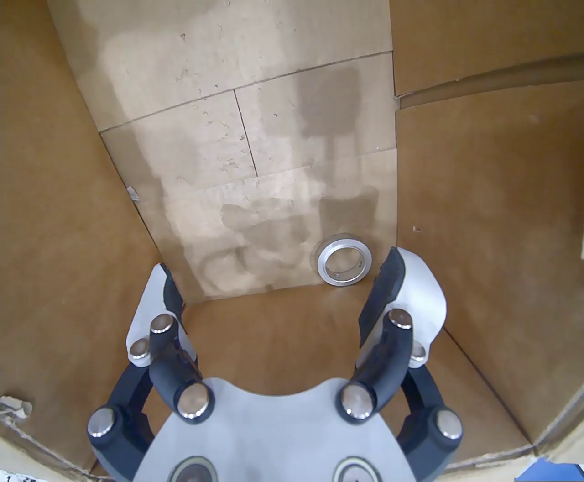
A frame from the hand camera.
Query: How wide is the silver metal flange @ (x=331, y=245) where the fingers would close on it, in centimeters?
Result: 5.0 cm
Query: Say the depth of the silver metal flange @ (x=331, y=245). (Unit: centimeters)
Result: 19.7 cm
